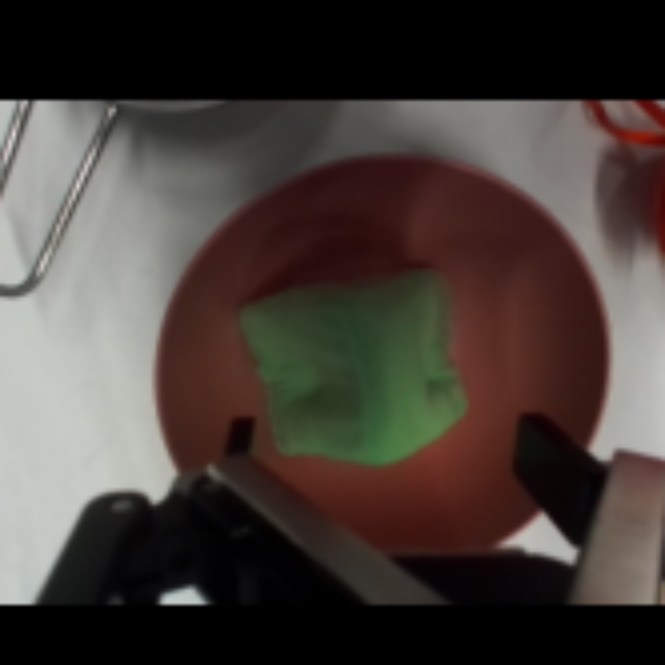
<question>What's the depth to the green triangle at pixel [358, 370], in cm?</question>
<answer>The depth of the green triangle at pixel [358, 370] is 20.7 cm.</answer>
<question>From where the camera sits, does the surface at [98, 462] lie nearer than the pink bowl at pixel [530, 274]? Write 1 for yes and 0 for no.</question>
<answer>0</answer>
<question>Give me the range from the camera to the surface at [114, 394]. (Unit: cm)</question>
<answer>Relative to the camera, the surface at [114, 394] sits at a depth of 23.8 cm.</answer>
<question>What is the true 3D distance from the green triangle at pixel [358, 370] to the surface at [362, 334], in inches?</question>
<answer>The surface at [362, 334] lies at a distance from the green triangle at pixel [358, 370] of about 0.6 in.</answer>
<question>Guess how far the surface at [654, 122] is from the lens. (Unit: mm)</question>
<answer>The surface at [654, 122] has a depth from the camera of 214 mm.</answer>
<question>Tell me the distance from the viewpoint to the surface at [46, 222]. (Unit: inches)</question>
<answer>Along the camera's viewing axis, the surface at [46, 222] is 8.5 in out.</answer>
